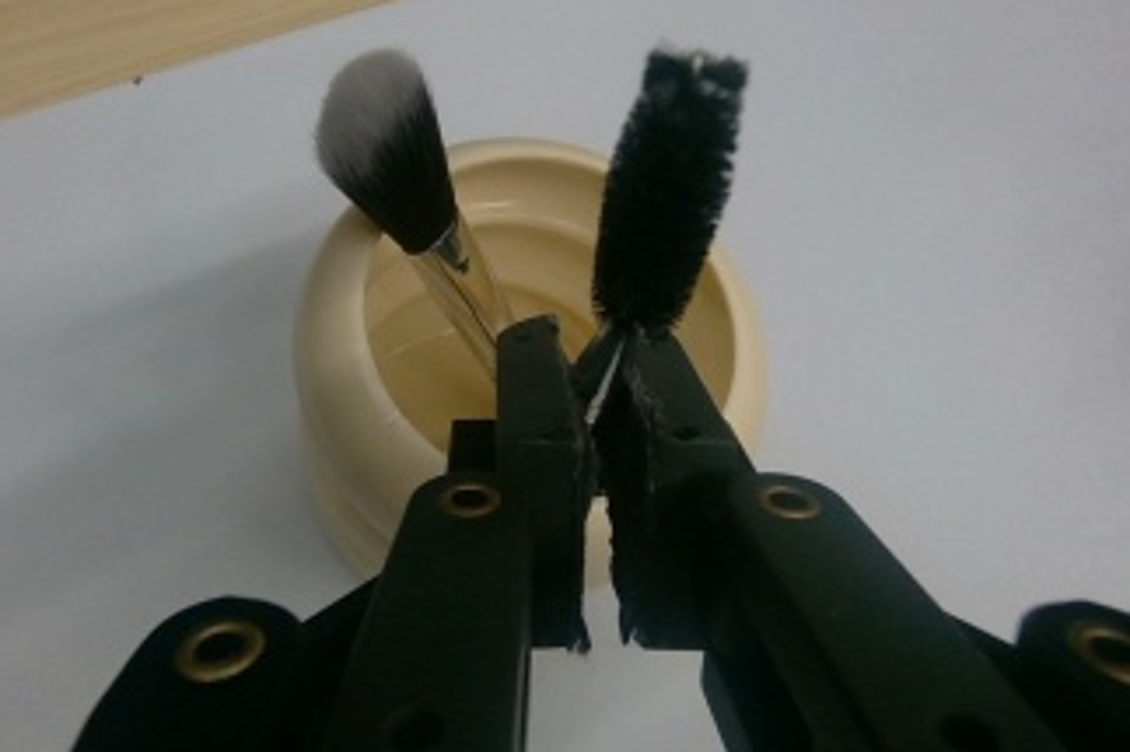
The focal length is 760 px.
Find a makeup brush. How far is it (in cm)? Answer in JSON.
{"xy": [666, 194], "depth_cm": 8.6}
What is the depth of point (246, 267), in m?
0.26
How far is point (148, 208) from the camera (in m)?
0.26
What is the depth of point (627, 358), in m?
0.10
